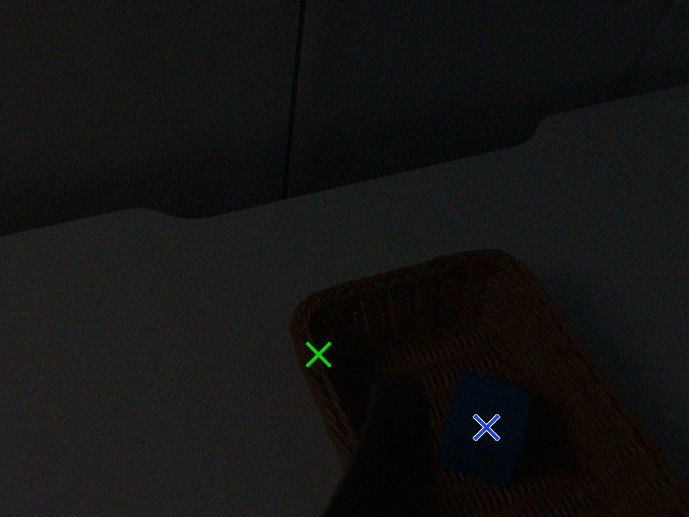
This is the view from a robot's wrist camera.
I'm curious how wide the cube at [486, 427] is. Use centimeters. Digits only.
5.2
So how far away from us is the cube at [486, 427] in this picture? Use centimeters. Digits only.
57.2
